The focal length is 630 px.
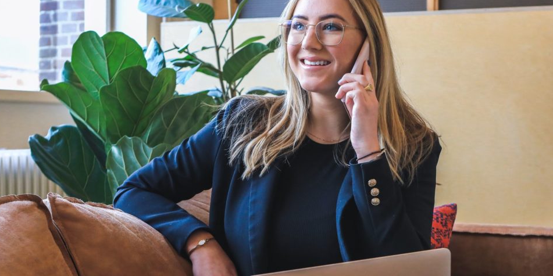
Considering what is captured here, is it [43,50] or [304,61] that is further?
[43,50]

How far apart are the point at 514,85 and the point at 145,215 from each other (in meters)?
2.03

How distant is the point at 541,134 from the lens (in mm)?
2781

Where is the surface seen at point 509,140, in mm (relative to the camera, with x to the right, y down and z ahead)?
(1054, 13, 2830)

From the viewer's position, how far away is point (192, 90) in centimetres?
328

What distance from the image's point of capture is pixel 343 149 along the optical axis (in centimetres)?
153

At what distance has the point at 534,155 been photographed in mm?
2797

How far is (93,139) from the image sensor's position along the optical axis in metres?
2.33

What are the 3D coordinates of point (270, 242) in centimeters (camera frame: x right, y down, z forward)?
(-1, 23, 140)

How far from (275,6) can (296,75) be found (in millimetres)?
2886

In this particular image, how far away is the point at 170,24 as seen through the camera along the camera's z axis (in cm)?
328

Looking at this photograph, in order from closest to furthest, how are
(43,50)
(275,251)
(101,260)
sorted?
(101,260), (275,251), (43,50)

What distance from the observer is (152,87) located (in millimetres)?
2075

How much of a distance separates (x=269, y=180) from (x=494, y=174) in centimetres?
176

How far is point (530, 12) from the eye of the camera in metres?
2.79

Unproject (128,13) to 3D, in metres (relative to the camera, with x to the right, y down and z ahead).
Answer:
(-0.92, -0.77, 3.91)

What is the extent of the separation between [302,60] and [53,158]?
112 centimetres

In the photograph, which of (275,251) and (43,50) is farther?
(43,50)

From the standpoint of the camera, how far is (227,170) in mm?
1518

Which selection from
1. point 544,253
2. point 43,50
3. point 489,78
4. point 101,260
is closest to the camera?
point 101,260

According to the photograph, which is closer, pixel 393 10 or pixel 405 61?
pixel 405 61

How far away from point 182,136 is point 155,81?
21 centimetres

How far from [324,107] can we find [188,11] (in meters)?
1.05
